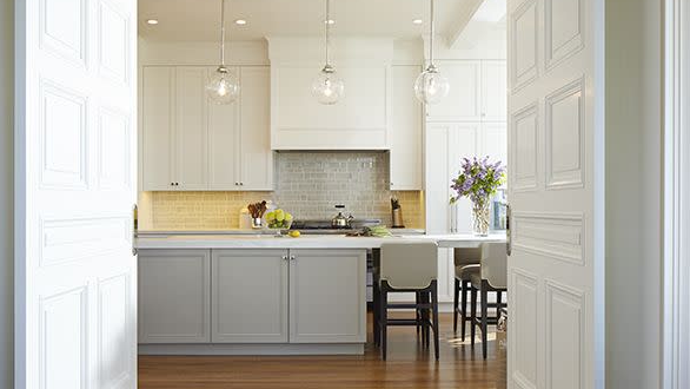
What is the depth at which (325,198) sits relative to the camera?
7.36 metres

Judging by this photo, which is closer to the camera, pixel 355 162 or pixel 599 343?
pixel 599 343

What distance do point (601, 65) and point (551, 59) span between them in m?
0.44

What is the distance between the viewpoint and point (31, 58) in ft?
6.71

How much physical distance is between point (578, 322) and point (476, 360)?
2279mm

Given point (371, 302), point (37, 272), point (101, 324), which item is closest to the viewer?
point (37, 272)

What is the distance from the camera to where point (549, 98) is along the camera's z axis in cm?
266

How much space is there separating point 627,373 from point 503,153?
15.5ft

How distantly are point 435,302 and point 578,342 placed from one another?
2195mm

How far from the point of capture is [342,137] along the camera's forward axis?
6.89m

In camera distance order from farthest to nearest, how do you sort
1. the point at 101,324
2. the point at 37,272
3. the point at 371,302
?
the point at 371,302 → the point at 101,324 → the point at 37,272

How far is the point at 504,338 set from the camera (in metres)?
3.57

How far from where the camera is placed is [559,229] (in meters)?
2.51

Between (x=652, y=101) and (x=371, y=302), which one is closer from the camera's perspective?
(x=652, y=101)

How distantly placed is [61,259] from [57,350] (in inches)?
13.2

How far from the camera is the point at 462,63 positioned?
6.89 meters

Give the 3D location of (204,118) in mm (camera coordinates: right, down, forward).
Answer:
(-1581, -851, 6967)

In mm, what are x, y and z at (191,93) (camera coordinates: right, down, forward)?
(-1728, -1130, 6978)

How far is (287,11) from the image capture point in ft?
19.4

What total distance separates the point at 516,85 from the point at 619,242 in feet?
3.61

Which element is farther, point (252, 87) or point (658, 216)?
point (252, 87)

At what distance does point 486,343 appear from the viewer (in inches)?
181

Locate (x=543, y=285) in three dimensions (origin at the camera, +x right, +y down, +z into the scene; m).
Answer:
(0.85, 0.39, 2.70)
